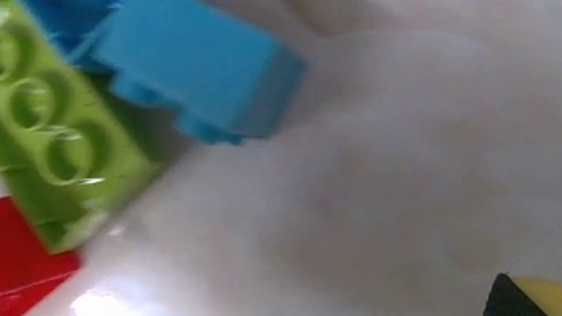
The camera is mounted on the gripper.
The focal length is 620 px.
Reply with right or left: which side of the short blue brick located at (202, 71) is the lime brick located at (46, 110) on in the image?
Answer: Left.
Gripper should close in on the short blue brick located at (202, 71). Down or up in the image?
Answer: Up.
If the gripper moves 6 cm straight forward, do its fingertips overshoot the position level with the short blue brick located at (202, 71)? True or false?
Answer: True.
